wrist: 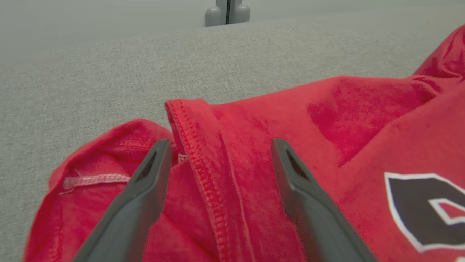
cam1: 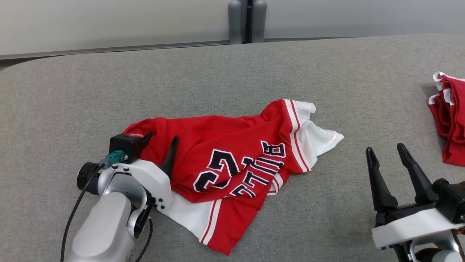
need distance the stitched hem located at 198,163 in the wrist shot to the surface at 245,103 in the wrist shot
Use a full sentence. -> The stitched hem located at 198,163 in the wrist shot and the surface at 245,103 in the wrist shot are 4.4 centimeters apart.
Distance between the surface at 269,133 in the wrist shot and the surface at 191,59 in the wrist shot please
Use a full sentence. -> The distance from the surface at 269,133 in the wrist shot to the surface at 191,59 in the wrist shot is 15.7 centimeters.
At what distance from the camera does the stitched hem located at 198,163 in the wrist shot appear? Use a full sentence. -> Looking through the camera, the stitched hem located at 198,163 in the wrist shot is about 11.0 centimeters away.
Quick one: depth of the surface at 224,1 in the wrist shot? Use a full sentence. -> Along the camera's viewing axis, the surface at 224,1 in the wrist shot is 60.1 centimeters out.
